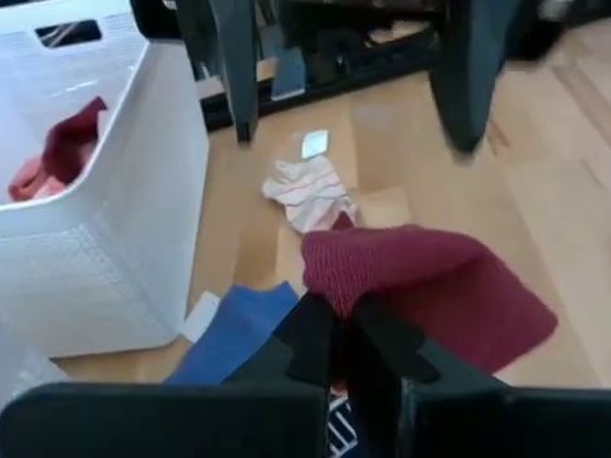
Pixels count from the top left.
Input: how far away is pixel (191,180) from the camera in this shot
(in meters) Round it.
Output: Roughly 0.47 m.
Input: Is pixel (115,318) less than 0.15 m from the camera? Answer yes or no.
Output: no
